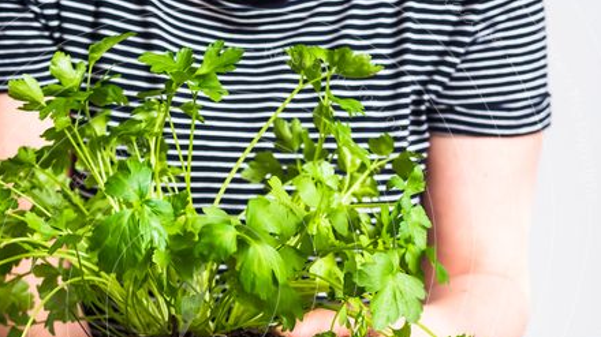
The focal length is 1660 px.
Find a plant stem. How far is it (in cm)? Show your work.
Pixel: (254, 142)
Endpoints: (212, 205), (301, 81)
Size in the image = √((301 − 212)² + (205 − 81)²) = 153 px
Physical size ≈ 9.6 cm
Depth = focal length × physical size / size in the image = 1660 × 9.6 / 153 = 104.2 cm
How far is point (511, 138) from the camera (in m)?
1.364
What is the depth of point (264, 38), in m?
1.363
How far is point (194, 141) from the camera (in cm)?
133.8
